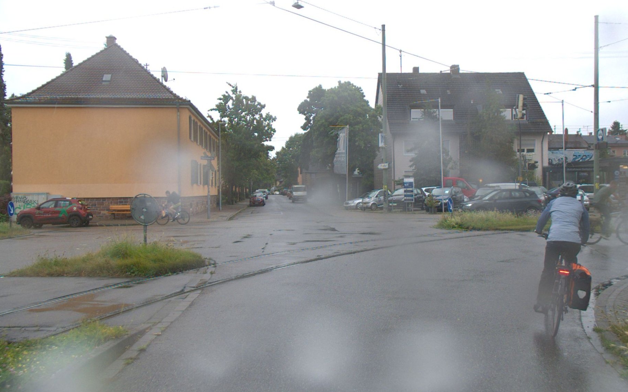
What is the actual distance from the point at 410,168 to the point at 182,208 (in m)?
31.2

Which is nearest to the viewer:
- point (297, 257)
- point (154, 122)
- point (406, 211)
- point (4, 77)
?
point (297, 257)

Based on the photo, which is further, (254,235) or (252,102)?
(252,102)

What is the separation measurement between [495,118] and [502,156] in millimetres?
3529

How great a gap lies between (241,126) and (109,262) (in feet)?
171

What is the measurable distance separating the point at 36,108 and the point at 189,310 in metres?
30.8

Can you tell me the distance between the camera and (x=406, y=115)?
5623 cm

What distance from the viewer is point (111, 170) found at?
1335 inches

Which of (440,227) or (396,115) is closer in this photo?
(440,227)

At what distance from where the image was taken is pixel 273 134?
201 feet

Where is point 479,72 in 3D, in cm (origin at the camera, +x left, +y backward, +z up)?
(-1839, -6164, 1309)

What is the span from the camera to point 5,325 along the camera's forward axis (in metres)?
6.72

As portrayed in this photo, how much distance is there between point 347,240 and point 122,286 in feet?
28.1

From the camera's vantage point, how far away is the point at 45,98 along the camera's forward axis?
110 feet

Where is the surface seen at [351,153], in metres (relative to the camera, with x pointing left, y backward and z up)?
(-3.50, -52.53, 3.81)

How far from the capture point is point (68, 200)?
29677 mm

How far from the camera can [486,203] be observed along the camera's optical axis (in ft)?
89.4

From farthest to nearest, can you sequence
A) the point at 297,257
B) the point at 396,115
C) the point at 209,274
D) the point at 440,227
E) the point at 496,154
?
the point at 396,115
the point at 496,154
the point at 440,227
the point at 297,257
the point at 209,274

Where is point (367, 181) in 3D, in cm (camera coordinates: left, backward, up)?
(-686, -7089, 175)

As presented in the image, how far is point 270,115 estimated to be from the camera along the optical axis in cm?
6169

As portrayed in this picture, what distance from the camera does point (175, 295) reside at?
27.3ft

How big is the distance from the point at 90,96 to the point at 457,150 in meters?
35.2

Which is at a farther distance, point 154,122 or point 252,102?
point 252,102
